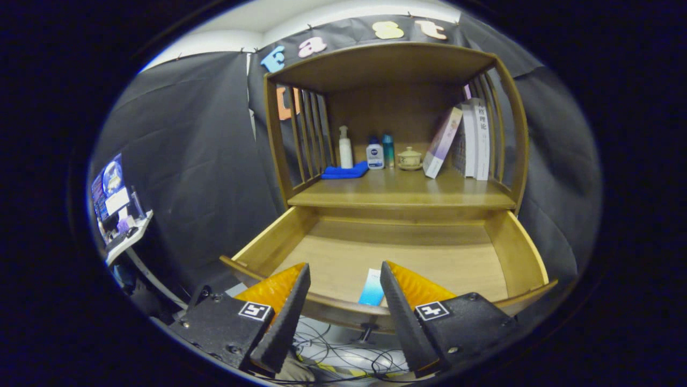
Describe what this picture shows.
A two-jawed gripper is in front of a wooden cabinet with an open drawer, and bottles, a lidded pot, a cloth and books sit on the shelf above.
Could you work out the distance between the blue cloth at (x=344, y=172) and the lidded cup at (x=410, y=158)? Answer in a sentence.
A string stretched from the blue cloth at (x=344, y=172) to the lidded cup at (x=410, y=158) would measure 0.22 m.
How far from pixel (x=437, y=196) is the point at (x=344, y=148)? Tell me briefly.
Straight-line distance, the point at (x=344, y=148) to pixel (x=437, y=196): 0.41 m.
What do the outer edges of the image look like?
Black, around a round fisheye view
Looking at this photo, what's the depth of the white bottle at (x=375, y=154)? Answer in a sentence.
The image puts the white bottle at (x=375, y=154) at a depth of 0.59 m.
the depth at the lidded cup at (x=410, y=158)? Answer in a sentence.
The distance between the camera and the lidded cup at (x=410, y=158) comes out to 0.52 m.
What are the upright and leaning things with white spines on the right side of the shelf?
Books
